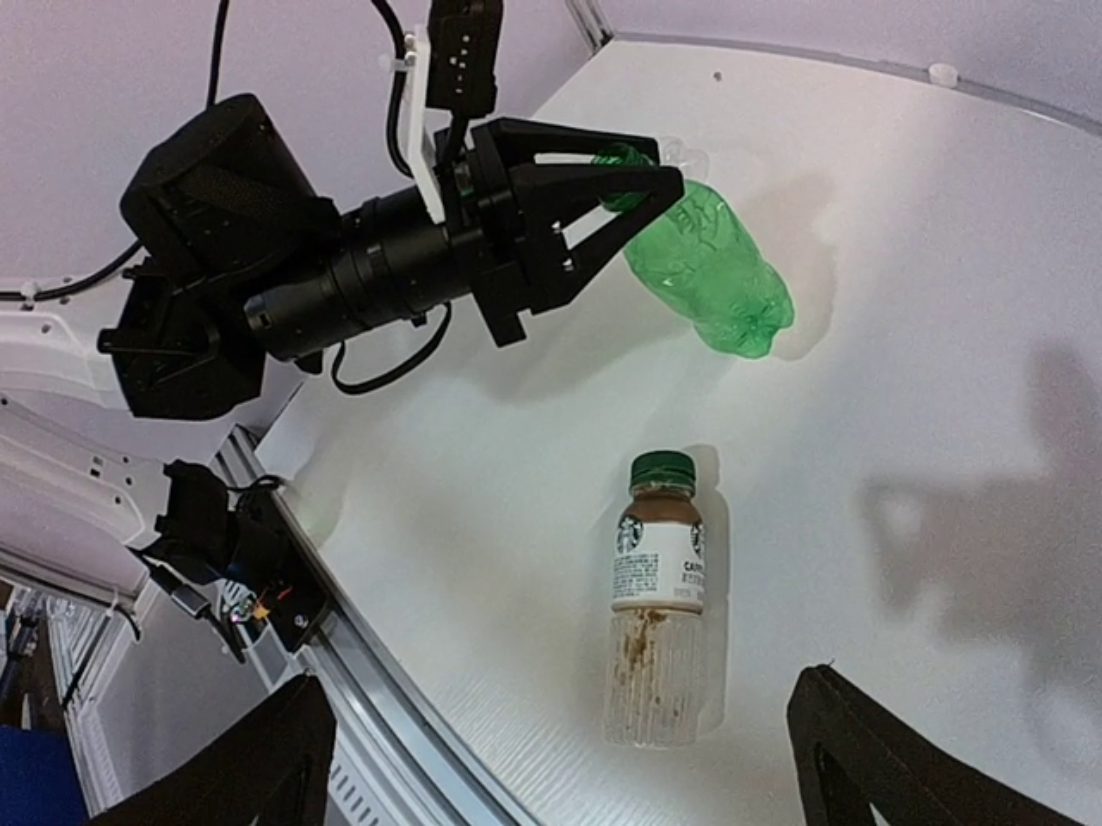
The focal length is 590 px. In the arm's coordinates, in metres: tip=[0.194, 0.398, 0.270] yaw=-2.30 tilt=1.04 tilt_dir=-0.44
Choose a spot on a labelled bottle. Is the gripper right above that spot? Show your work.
Labelled bottle: at (656, 641)
Where the gripper would land: (759, 708)
Error right in the picture ≈ -0.044 m
Error up in the picture ≈ 0.043 m
Picture right, in the arm's axes = (cos(yaw), sin(yaw)) = (cos(-2.30), sin(-2.30)) = (-0.666, -0.746)
Picture up, in the arm's axes = (-sin(yaw), cos(yaw)) = (0.746, -0.666)
Move = error right × picture right + error up × picture up = -0.044 × (-0.666, -0.746) + 0.043 × (0.746, -0.666) = (0.061, 0.004) m
New position = tip + move = (0.194, 0.398) + (0.061, 0.004) = (0.255, 0.402) m
Length of the move = √(0.061² + 0.004²) = 0.061 m
Lined up (within 0.02 m)? 0.061 ≥ 0.02, so no
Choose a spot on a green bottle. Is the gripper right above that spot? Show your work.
Green bottle: at (698, 258)
Where the gripper would land: (759, 708)
Error right in the picture ≈ 0.025 m, ignoring height (the point only appears left of the landing spot because of the viewpoint)
Error up in the picture ≈ 0.203 m
Picture right, in the arm's axes = (cos(yaw), sin(yaw)) = (cos(-2.30), sin(-2.30)) = (-0.666, -0.746)
Picture up, in the arm's axes = (-sin(yaw), cos(yaw)) = (0.746, -0.666)
Move = error right × picture right + error up × picture up = 0.025 × (-0.666, -0.746) + 0.203 × (0.746, -0.666) = (0.135, -0.154) m
New position = tip + move = (0.194, 0.398) + (0.135, -0.154) = (0.329, 0.244) m
Length of the move = √(0.135² + (-0.154)²) = 0.205 m
Lined up (within 0.02 m)? 0.205 ≥ 0.02, so no
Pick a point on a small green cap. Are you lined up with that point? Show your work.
Small green cap: at (672, 468)
Where the gripper would land: (759, 708)
Error right in the picture ≈ -0.027 m
Error up in the picture ≈ 0.143 m
Picture right, in the arm's axes = (cos(yaw), sin(yaw)) = (cos(-2.30), sin(-2.30)) = (-0.666, -0.746)
Picture up, in the arm's axes = (-sin(yaw), cos(yaw)) = (0.746, -0.666)
Move = error right × picture right + error up × picture up = -0.027 × (-0.666, -0.746) + 0.143 × (0.746, -0.666) = (0.125, -0.075) m
New position = tip + move = (0.194, 0.398) + (0.125, -0.075) = (0.319, 0.323) m
Length of the move = √(0.125² + (-0.075)²) = 0.146 m
Lined up (within 0.02 m)? 0.146 ≥ 0.02, so no
